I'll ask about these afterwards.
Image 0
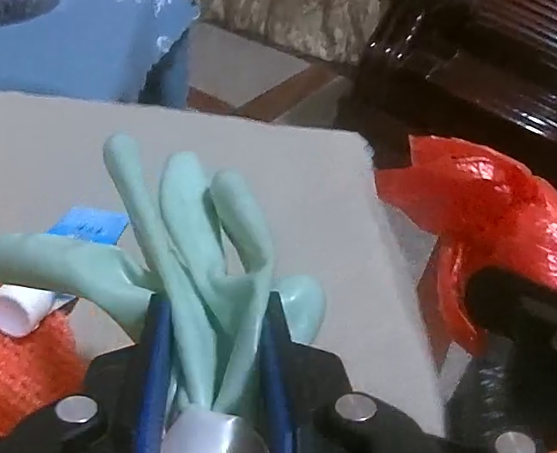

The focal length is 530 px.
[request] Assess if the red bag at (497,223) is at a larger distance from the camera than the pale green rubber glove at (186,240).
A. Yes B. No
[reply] A. Yes
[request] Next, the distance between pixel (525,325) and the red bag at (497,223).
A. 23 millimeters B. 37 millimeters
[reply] B. 37 millimeters
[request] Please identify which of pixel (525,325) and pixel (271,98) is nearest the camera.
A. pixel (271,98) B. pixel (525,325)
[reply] B. pixel (525,325)
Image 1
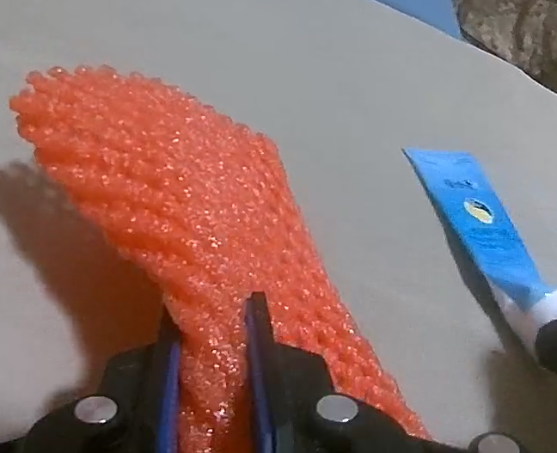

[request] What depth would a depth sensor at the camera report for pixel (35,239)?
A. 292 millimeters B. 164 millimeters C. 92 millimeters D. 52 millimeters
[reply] B. 164 millimeters
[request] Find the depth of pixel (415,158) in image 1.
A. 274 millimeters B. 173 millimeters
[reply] A. 274 millimeters
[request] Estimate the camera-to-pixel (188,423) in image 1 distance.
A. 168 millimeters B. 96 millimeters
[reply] B. 96 millimeters
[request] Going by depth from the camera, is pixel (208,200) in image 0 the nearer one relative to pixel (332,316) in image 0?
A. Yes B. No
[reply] A. Yes
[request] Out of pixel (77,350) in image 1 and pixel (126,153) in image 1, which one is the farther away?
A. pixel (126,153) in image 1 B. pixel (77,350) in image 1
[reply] B. pixel (77,350) in image 1
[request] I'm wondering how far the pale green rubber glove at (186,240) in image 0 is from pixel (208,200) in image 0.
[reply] 18 millimeters
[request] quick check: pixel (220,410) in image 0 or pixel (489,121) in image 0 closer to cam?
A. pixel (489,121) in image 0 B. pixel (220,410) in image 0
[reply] B. pixel (220,410) in image 0
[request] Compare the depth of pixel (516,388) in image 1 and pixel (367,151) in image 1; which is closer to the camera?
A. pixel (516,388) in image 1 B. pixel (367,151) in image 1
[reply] A. pixel (516,388) in image 1
